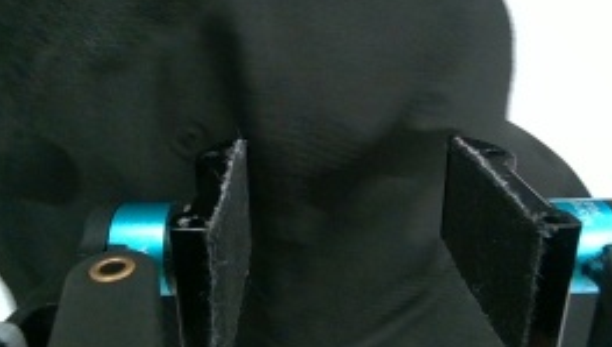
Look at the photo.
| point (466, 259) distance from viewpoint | 97 mm. |
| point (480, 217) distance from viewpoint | 90 mm. |
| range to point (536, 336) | 77 mm. |
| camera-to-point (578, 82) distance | 301 mm. |
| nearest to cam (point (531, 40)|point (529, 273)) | Point (529, 273). |
